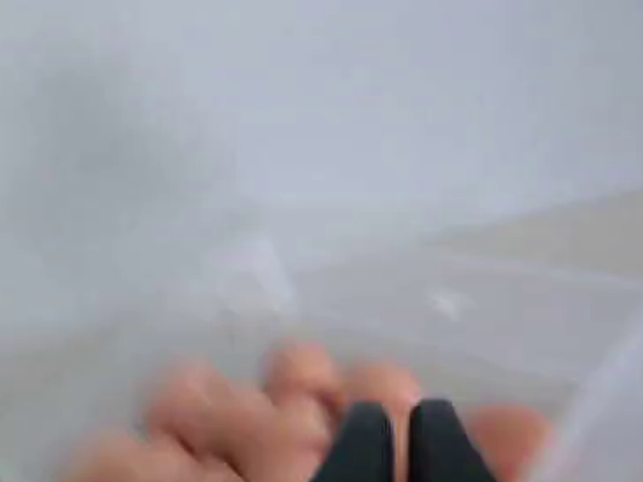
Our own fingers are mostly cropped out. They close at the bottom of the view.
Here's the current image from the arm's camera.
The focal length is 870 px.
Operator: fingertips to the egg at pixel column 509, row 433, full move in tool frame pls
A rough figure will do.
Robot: Move 2 in to the right, 6 in down and 9 in forward.
